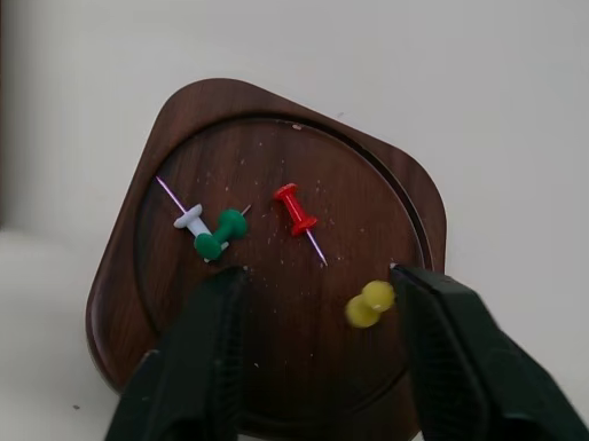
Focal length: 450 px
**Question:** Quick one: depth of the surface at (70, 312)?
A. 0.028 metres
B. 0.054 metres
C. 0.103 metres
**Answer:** C. 0.103 metres

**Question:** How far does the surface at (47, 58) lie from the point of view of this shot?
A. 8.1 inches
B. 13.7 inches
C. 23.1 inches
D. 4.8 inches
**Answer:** D. 4.8 inches

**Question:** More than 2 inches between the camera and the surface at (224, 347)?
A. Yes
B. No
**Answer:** A. Yes

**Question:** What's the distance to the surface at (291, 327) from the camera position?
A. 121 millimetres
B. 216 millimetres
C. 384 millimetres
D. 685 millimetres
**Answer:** A. 121 millimetres

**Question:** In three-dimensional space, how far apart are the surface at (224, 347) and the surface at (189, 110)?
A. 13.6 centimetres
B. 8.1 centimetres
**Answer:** B. 8.1 centimetres

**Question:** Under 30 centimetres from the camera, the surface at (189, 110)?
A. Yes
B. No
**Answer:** A. Yes

